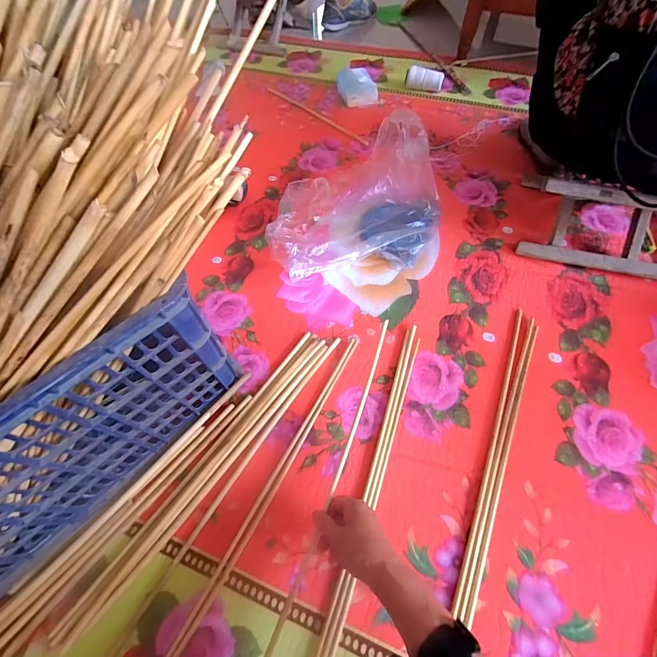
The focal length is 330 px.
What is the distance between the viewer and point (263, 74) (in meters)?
1.139

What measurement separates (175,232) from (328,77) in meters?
1.079

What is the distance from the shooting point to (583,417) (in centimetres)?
54.4

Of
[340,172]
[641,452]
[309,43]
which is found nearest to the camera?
[641,452]

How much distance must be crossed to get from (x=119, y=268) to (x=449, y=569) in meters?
0.539

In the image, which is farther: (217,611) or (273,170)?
(273,170)

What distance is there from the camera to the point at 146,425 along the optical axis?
47.0cm

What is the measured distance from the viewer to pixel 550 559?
1.498ft

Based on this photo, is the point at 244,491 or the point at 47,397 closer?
the point at 47,397

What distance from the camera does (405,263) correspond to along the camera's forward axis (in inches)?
27.30

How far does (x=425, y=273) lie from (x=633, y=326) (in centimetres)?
38.6

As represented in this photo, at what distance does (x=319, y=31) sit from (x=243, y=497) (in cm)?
159.3

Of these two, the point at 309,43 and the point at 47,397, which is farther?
the point at 309,43

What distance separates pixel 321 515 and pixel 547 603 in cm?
31.7

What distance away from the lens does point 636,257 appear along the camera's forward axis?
2.161ft

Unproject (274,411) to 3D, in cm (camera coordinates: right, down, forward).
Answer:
(-9.1, 14.0, 56.5)

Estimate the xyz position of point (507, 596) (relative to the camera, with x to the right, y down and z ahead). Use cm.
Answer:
(23.4, 35.1, 43.9)

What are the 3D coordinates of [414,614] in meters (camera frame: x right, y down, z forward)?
(0.079, 0.263, 0.307)

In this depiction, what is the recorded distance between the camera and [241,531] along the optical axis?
483 millimetres

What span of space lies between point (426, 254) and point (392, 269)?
3.17 inches

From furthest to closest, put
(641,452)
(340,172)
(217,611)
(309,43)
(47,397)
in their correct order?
(309,43) → (340,172) → (641,452) → (217,611) → (47,397)

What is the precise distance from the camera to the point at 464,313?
64.9 centimetres

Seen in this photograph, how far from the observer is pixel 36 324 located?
11.58 inches
